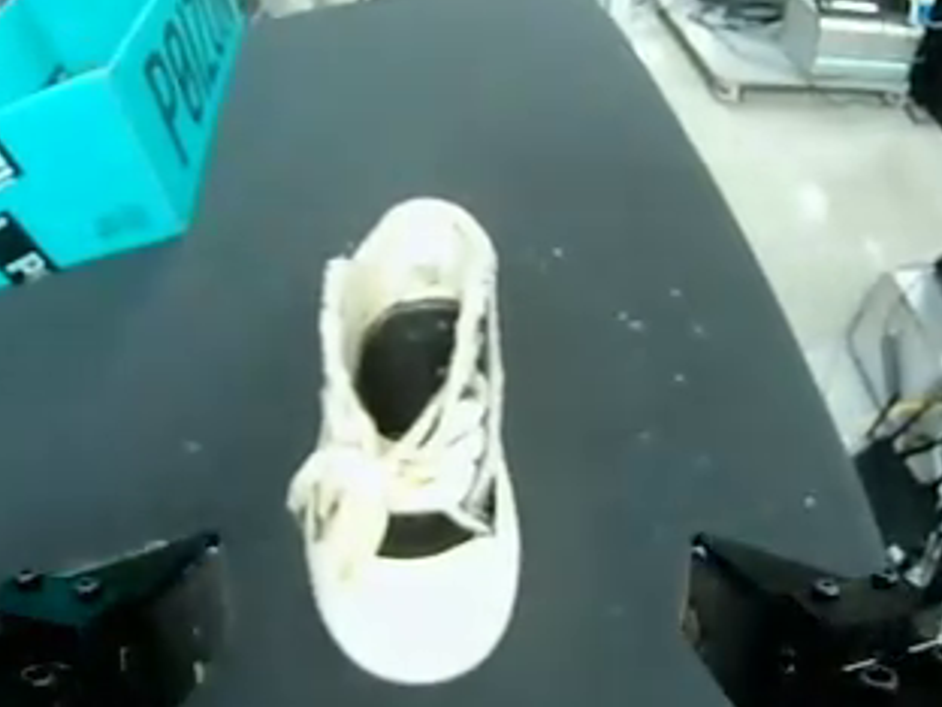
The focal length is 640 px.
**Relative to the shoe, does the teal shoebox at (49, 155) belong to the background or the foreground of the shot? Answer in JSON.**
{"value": "the background"}

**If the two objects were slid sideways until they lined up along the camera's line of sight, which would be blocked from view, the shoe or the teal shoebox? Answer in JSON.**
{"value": "the teal shoebox"}

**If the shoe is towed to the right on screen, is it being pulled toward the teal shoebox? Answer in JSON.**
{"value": "no"}

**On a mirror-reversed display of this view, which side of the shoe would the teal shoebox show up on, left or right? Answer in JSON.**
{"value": "right"}

